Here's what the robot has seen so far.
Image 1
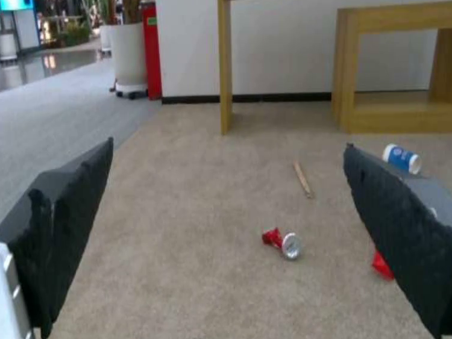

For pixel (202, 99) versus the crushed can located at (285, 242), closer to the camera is the crushed can located at (285, 242).
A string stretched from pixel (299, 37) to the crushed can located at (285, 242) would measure 1.6 meters.
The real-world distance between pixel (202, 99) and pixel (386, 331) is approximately 1.9 meters.
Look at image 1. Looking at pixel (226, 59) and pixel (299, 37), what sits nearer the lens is pixel (226, 59).
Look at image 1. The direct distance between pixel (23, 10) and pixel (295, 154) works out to 7.9 meters.
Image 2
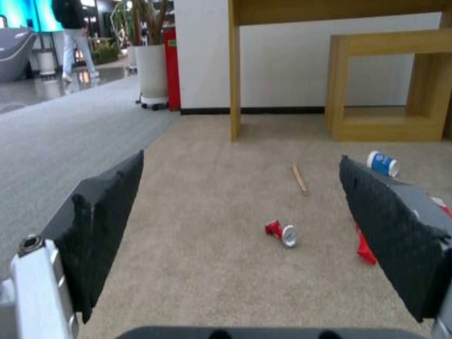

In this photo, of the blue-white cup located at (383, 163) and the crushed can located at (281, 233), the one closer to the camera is the crushed can.
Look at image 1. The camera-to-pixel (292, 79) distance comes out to 2.2 meters.
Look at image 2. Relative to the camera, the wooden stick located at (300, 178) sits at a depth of 1.2 meters.
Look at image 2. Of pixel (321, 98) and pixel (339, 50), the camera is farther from pixel (321, 98).
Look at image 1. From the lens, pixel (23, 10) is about 6.6 meters away.
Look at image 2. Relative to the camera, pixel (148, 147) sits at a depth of 1.7 meters.
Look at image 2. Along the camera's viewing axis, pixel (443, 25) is 1.6 meters out.
